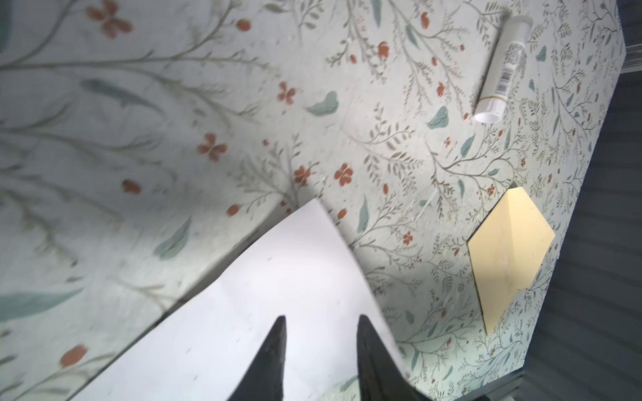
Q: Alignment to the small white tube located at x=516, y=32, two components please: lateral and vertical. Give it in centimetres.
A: Right: 20.0 cm, up: 12.8 cm
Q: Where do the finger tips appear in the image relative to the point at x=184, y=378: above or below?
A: Above
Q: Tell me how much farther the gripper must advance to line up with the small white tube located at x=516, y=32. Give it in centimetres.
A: 21.0 cm
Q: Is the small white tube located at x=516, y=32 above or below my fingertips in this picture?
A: Above
